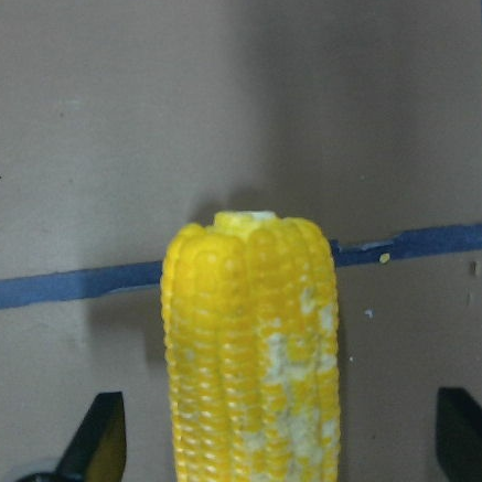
The left/right gap between the gripper fingers and the corn located at (249, 284) measures 0.9 centimetres to the left.
From the hand camera's perspective, the corn located at (249, 284) is offset from the gripper centerline by 4.3 centimetres up.
